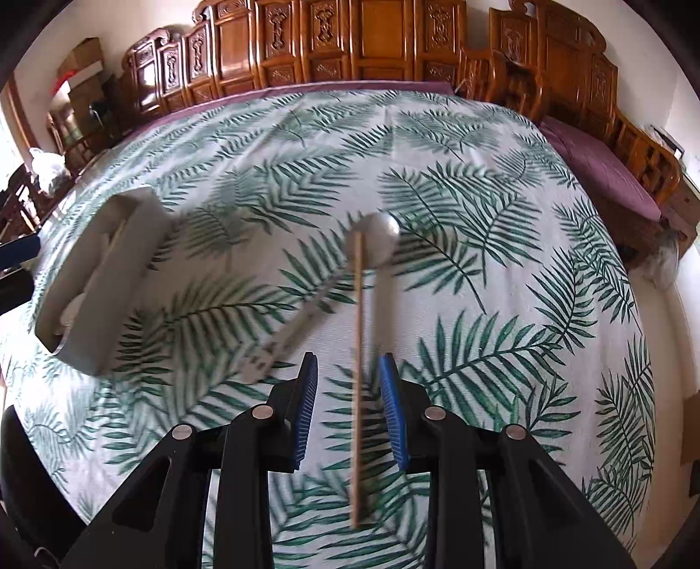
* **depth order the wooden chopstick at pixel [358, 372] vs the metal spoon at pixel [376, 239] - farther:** the metal spoon
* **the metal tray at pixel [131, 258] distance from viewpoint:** 204 mm
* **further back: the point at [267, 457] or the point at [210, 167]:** the point at [210, 167]
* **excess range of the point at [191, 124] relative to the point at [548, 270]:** 283 mm
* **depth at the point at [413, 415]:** 79 mm
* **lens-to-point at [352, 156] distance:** 297 mm
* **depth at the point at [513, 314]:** 177 mm
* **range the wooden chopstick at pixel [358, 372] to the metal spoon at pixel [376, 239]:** 102 mm
